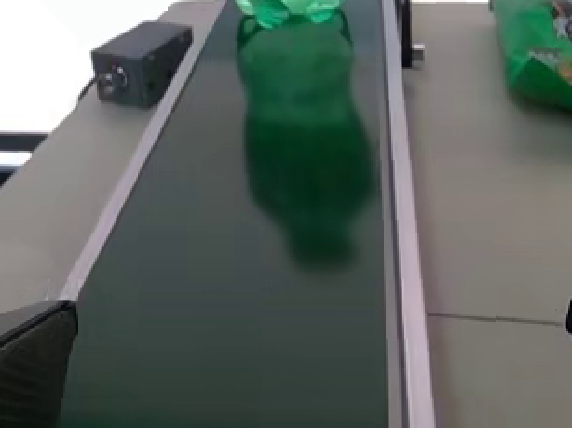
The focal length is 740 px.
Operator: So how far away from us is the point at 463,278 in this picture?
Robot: Maybe 30.9 cm.
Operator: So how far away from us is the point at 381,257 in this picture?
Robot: Maybe 20.5 cm.
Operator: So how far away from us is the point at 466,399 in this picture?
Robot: Maybe 25.2 cm.
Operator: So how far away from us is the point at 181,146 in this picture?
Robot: Maybe 27.1 cm.
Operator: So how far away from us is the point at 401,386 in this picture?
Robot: Maybe 16.4 cm.
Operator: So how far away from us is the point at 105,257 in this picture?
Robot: Maybe 21.1 cm.
